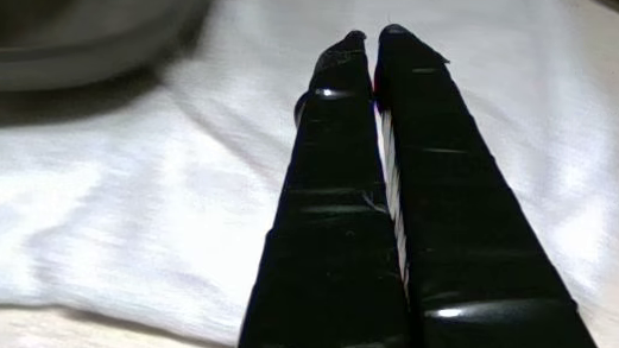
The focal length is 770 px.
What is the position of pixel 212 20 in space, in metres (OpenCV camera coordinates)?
(-0.063, -0.099, 0.492)

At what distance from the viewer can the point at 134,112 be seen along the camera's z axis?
43.8 cm

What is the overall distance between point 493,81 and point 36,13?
25.1 centimetres

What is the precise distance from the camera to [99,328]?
0.347m

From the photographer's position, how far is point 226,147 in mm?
417

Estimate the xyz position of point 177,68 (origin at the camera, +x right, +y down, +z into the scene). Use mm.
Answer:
(-80, -64, 463)

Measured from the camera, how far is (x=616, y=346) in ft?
1.122

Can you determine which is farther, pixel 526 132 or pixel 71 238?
pixel 526 132

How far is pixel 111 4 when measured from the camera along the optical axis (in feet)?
1.215

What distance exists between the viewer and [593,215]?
1.249ft

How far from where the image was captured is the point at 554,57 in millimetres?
455

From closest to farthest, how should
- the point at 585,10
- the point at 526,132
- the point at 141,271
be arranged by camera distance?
the point at 141,271 → the point at 526,132 → the point at 585,10

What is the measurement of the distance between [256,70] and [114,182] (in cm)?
11.0

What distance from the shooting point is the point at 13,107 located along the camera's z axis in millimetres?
442

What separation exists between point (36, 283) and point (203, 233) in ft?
0.259

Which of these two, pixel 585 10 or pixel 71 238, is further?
pixel 585 10

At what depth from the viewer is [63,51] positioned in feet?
1.242

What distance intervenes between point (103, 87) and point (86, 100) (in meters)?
0.014

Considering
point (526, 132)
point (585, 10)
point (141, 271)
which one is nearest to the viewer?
point (141, 271)

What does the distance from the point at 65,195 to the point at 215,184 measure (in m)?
0.076

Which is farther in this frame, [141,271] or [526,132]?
[526,132]

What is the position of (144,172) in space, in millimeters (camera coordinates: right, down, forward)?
(-86, -1, 407)

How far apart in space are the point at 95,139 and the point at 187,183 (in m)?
0.064
